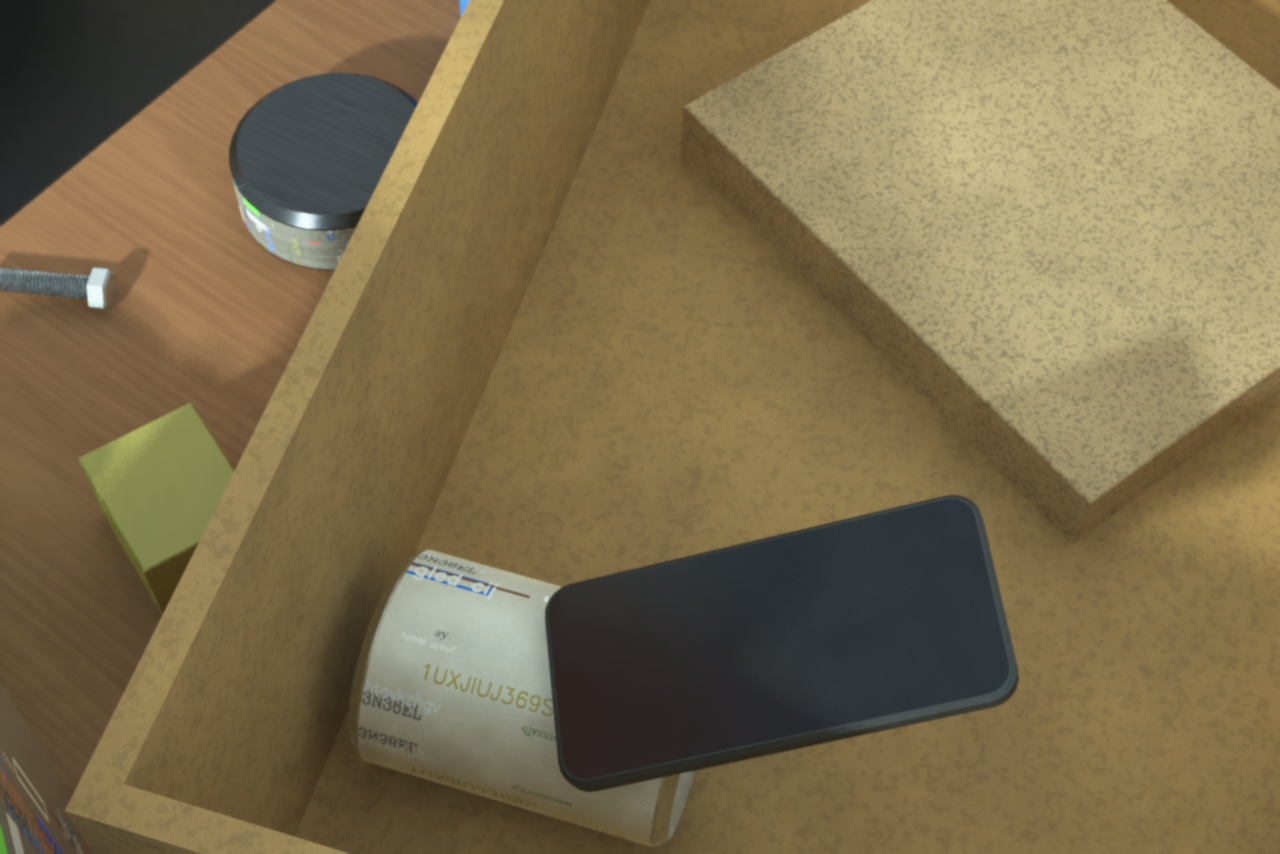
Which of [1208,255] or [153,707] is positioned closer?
[153,707]

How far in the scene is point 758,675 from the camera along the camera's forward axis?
1.829 feet

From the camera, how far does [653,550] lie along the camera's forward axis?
693 millimetres

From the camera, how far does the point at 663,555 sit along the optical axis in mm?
692

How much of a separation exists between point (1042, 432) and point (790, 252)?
0.449 feet

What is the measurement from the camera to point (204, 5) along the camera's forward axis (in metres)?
1.85

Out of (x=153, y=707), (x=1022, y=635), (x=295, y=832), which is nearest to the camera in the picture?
(x=153, y=707)

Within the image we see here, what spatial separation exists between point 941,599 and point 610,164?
1.022 ft

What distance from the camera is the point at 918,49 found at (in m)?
0.79

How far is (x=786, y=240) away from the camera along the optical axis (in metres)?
0.76

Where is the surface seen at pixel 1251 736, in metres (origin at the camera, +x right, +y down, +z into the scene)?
(0.217, 0.110, 0.656)

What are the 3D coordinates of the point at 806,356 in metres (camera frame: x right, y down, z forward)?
(0.067, -0.028, 0.743)

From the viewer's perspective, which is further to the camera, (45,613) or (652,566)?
(45,613)

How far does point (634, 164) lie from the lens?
79.6 centimetres

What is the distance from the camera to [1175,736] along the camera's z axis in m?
0.66

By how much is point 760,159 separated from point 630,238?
0.06m

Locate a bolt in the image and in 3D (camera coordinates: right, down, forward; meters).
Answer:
(63,285), at (-0.233, -0.057, 0.745)

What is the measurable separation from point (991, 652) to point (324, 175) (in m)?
0.35

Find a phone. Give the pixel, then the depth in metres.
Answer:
(778, 645), 0.560 metres
